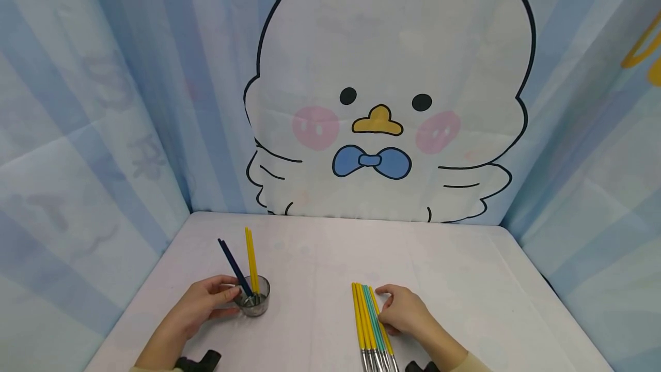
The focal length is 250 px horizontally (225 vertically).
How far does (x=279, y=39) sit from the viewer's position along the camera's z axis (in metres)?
0.493

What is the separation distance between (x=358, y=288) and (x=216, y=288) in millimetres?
315

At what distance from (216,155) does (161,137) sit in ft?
0.556

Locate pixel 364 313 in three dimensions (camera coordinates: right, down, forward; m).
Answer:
(0.079, 0.305, 0.550)

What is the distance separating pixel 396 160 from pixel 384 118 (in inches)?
5.05

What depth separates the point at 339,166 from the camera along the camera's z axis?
2.184 ft

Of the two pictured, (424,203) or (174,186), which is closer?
(174,186)

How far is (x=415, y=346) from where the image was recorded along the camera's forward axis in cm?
48.4

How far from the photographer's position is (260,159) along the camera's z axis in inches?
26.57

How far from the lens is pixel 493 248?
71.8 cm

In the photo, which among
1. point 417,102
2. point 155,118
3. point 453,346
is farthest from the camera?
point 155,118

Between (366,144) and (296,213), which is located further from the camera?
(296,213)

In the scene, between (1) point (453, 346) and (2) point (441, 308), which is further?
(2) point (441, 308)

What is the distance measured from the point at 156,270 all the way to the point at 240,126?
1.397 ft

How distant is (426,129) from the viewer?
23.43 inches

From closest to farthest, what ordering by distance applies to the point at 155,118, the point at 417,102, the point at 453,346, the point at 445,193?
the point at 453,346, the point at 417,102, the point at 155,118, the point at 445,193

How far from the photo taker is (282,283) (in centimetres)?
59.7

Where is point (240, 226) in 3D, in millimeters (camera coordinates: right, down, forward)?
(-255, 122, 729)

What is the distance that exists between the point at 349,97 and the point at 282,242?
447 millimetres

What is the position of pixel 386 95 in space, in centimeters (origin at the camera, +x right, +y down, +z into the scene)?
(13.2, -23.1, 56.8)

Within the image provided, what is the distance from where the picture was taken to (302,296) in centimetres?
57.7

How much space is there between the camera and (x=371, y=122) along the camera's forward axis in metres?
0.614

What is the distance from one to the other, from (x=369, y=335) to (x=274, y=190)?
462mm
